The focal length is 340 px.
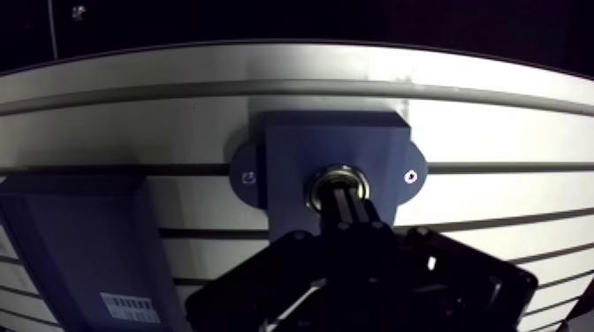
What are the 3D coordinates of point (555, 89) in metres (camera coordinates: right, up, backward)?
(0.190, 0.056, -0.176)

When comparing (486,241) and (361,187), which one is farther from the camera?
(486,241)

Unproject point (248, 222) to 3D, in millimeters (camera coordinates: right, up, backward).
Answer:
(-23, -34, -220)

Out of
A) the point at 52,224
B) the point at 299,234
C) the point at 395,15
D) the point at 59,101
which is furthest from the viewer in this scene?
the point at 52,224

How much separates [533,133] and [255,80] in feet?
0.635

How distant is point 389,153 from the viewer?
17.2 centimetres

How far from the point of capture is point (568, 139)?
0.194 metres

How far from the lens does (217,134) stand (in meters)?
0.192

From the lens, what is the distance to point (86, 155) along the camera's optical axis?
0.196 metres

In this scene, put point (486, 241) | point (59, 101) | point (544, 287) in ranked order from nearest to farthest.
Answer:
point (59, 101)
point (486, 241)
point (544, 287)

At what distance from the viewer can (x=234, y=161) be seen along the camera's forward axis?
0.632ft

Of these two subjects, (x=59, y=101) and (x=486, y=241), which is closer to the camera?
(x=59, y=101)

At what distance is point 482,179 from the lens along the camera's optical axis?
0.209 m

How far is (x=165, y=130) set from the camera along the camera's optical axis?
19.0 centimetres

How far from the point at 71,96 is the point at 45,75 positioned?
2.3 cm

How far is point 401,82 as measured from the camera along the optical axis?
0.178 meters

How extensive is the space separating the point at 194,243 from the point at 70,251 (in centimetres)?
10.9

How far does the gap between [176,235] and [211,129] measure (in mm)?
89

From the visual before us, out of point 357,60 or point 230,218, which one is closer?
point 357,60

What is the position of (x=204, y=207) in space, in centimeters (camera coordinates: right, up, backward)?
(-5.2, -2.5, -21.5)

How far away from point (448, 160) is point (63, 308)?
341mm

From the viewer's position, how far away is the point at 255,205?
0.202 m

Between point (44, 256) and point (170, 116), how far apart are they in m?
0.175
